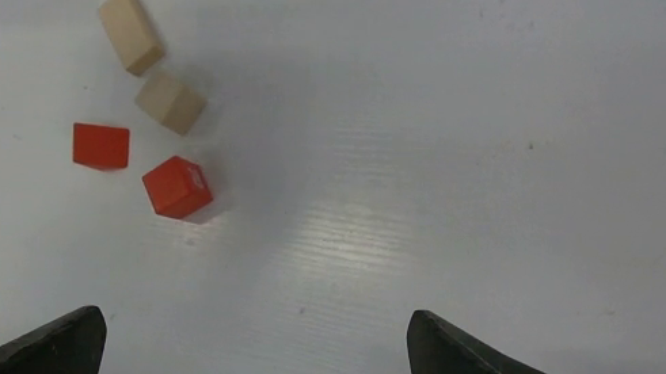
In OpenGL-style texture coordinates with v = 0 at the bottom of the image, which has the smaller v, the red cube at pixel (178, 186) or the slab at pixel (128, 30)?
the red cube
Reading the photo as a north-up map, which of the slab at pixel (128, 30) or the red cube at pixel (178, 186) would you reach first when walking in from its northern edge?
the slab
